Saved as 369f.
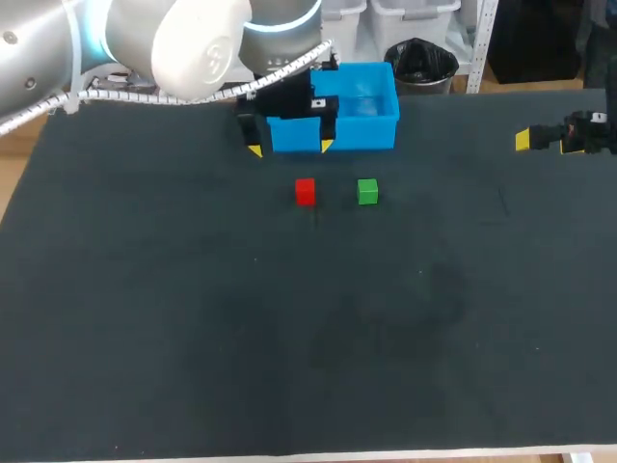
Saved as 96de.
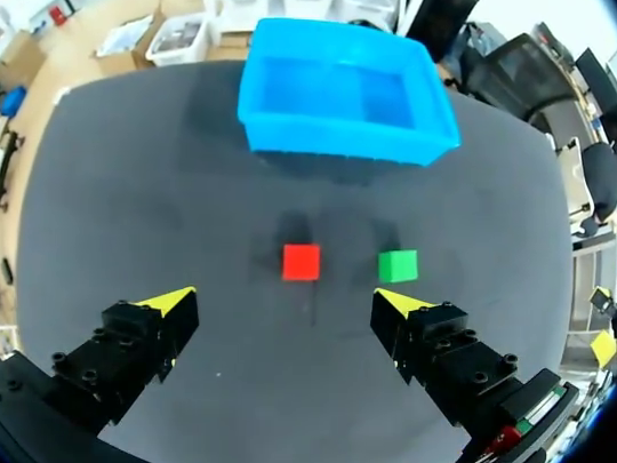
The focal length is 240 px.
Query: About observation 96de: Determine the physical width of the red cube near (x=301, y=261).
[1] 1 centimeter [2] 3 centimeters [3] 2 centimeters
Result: [2]
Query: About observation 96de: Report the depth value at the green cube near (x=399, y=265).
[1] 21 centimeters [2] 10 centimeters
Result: [1]
